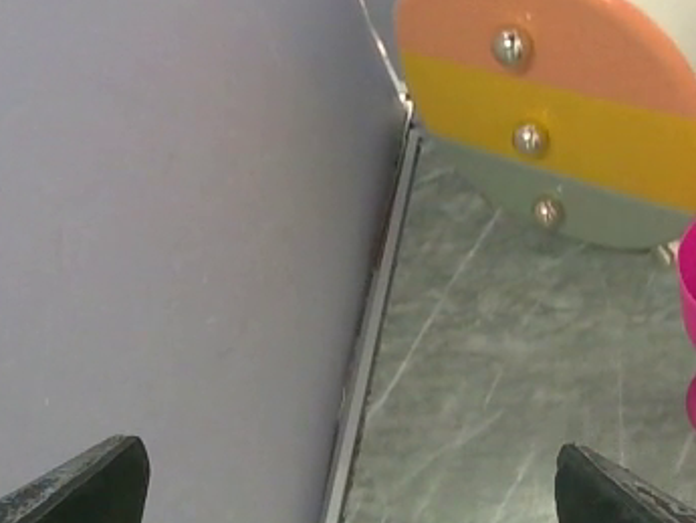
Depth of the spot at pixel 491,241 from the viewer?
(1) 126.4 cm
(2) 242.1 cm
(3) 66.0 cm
(3)
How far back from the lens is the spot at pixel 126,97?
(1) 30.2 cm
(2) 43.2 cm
(2)
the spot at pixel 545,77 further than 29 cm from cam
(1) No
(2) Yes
(2)
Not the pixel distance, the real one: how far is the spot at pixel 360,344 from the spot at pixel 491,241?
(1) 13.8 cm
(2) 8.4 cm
(1)
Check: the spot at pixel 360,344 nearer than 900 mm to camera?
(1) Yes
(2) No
(1)
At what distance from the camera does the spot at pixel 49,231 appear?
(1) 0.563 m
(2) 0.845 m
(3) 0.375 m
(3)
